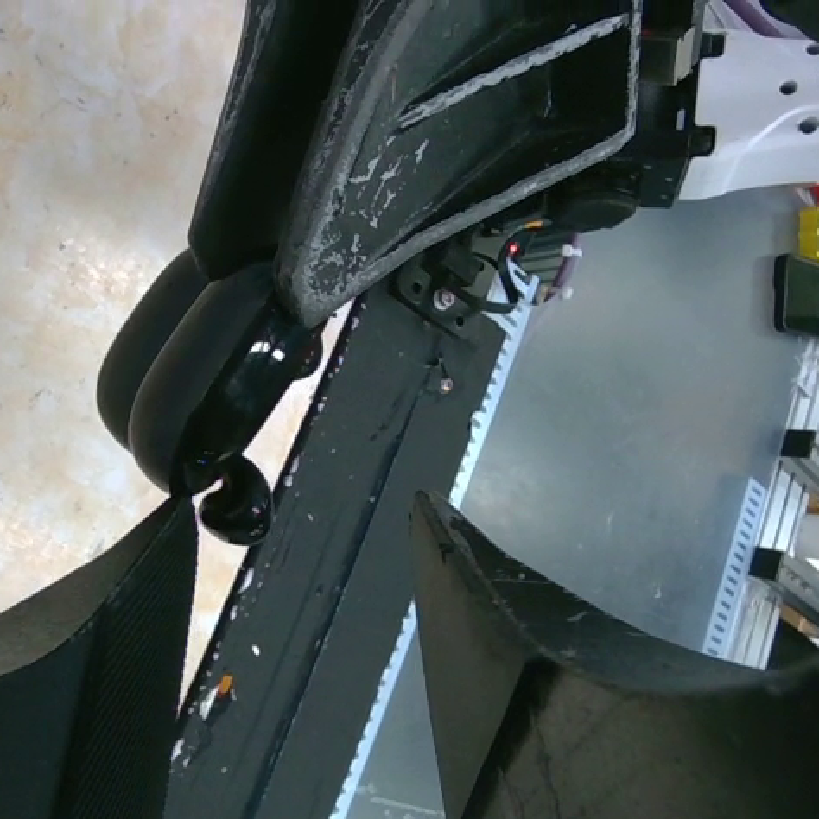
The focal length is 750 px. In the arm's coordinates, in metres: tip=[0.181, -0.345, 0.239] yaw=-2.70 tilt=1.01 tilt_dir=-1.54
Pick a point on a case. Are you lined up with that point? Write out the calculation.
Case: pixel (209, 372)
Going straight down, the gripper lands at: (38, 464)
Gap right in the picture ≈ -0.026 m (measured in the arm's xy plane; from this camera angle, the point appears right of the landing spot)
Gap up in the picture ≈ 0.025 m
Picture right, in the arm's axes = (cos(yaw), sin(yaw)) = (cos(-2.70), sin(-2.70)) = (-0.904, -0.427)
Picture up, in the arm's axes = (-sin(yaw), cos(yaw)) = (0.427, -0.904)
Move = gap right × picture right + gap up × picture up = -0.026 × (-0.904, -0.427) + 0.025 × (0.427, -0.904) = (0.034, -0.011) m
Goal = tip + move = (0.181, -0.345) + (0.034, -0.011) = (0.215, -0.356) m
Length of the move = √(0.034² + (-0.011)²) = 0.036 m
Lined up (within 0.02 m)? 0.036 ≥ 0.02, so no
